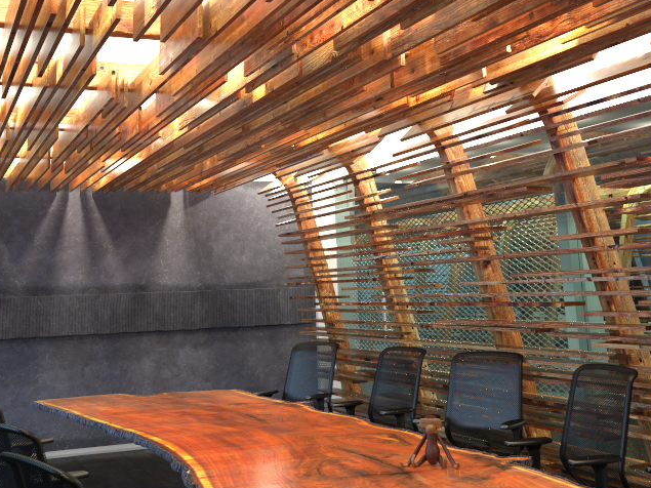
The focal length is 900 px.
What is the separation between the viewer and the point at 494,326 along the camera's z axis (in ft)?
23.1

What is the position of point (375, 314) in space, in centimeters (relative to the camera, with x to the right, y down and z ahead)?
(59, 80, 1096)

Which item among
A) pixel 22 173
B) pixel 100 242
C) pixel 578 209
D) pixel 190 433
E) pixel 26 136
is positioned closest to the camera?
pixel 578 209

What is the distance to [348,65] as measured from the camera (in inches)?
194

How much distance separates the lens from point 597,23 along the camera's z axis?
424 centimetres

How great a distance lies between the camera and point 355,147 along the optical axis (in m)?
7.81

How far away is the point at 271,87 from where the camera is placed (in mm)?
5474

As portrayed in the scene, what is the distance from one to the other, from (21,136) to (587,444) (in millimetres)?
4747

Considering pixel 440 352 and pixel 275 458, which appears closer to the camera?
pixel 275 458

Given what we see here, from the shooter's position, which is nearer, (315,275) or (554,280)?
(554,280)

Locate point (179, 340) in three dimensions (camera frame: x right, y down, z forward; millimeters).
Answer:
(-1739, 1124, 11201)

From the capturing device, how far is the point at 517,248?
27.2 feet

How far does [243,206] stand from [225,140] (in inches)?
170

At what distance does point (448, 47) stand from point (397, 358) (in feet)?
11.7

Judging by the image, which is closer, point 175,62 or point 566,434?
point 175,62

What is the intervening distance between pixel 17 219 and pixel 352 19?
7446 millimetres

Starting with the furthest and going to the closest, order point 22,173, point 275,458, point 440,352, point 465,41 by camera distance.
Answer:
point 22,173, point 440,352, point 275,458, point 465,41

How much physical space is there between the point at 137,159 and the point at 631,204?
437cm

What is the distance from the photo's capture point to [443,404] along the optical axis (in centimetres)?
804

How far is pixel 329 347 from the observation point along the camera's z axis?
8.69 metres

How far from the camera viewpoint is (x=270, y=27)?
13.5 feet

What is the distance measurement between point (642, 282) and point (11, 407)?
6964mm

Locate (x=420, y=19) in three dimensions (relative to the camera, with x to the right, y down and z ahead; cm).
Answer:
(44, -103, 407)
